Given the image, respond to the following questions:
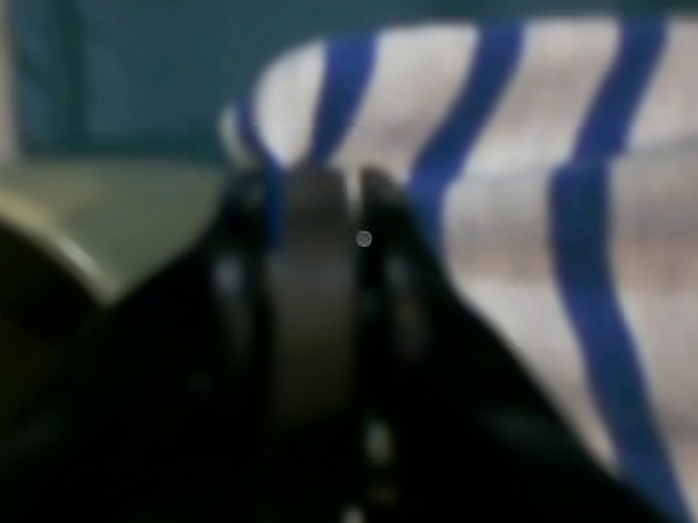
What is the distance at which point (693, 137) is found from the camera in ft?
0.563

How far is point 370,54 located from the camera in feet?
0.634

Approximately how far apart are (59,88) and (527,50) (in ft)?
0.386

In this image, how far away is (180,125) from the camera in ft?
0.724

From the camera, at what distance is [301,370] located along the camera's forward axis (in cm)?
9.6

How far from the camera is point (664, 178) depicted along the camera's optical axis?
17.3cm

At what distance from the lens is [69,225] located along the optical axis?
121mm

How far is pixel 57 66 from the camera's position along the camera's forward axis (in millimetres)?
232

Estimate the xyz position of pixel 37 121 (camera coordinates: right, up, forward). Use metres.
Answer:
(-0.080, 0.035, 0.238)

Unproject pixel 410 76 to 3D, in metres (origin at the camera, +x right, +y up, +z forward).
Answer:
(0.012, 0.036, 0.190)

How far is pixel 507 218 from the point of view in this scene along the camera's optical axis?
183 millimetres

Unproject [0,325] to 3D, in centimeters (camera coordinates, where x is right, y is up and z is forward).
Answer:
(-7.4, -1.4, 19.6)

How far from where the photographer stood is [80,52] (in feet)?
0.750

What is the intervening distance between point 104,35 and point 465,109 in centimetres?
9.2

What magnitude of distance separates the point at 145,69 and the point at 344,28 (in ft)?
0.170
